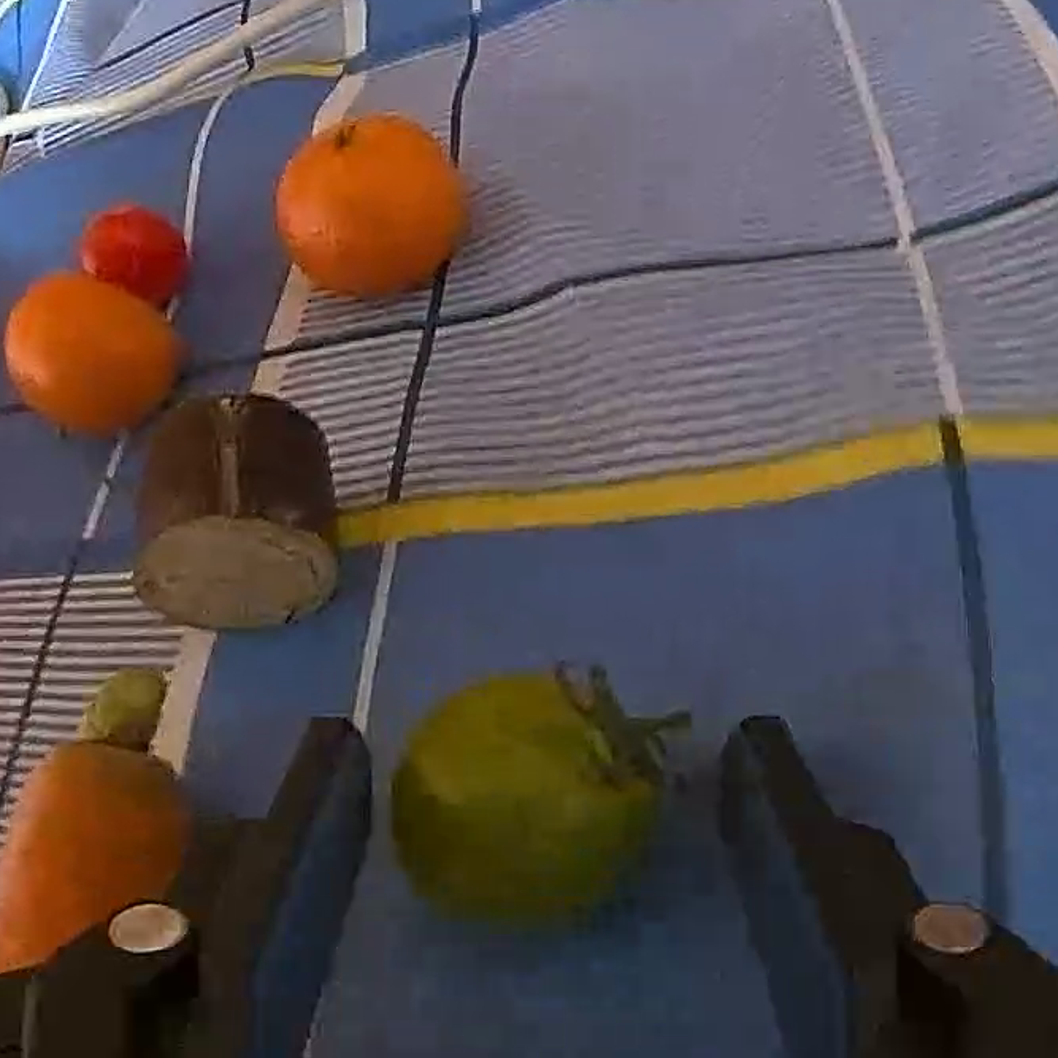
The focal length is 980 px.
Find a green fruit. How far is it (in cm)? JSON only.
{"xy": [525, 795], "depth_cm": 9.9}
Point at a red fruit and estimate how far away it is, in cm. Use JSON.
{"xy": [129, 243], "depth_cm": 20.6}
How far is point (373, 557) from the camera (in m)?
0.16
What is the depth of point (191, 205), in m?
0.23
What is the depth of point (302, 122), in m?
0.24
